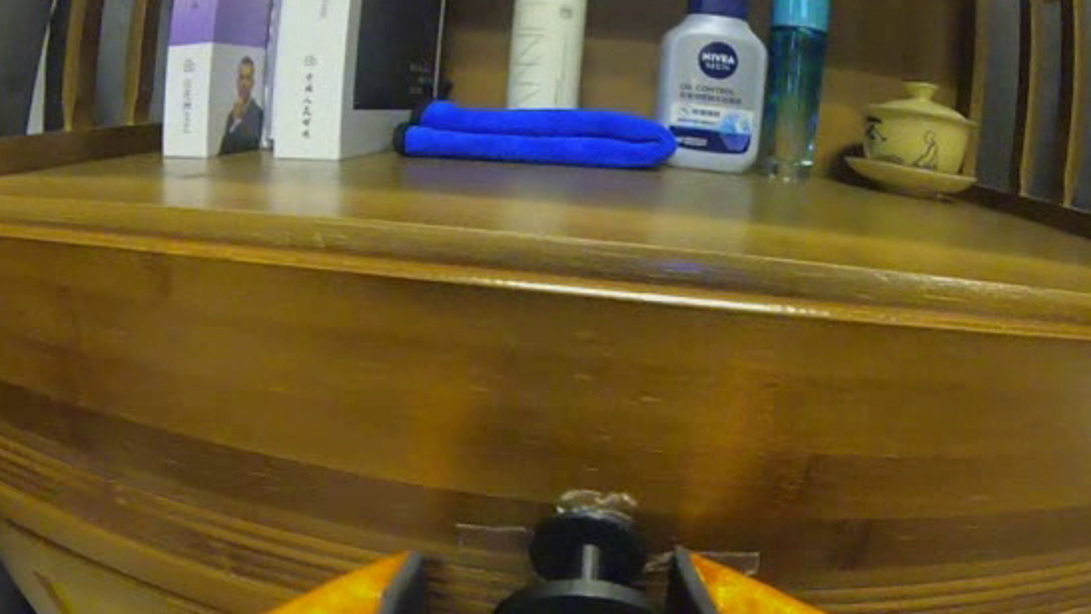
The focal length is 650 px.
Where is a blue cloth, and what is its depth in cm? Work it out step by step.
Pixel: (527, 136)
Opposite edges: (404, 127), (675, 142)
Size in pixels = √((675 − 404)² + (142 − 127)²) = 271 px
True size ≈ 13.7 cm
Distance = focal length × true size ÷ size in pixels = 650 × 13.7 ÷ 271 = 32.9 cm
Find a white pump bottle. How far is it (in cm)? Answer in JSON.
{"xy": [545, 52], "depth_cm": 35.5}
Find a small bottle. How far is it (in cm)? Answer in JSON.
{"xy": [715, 56], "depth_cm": 34.1}
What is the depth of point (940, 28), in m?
0.42
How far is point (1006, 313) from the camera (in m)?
0.12
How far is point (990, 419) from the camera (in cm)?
12.5
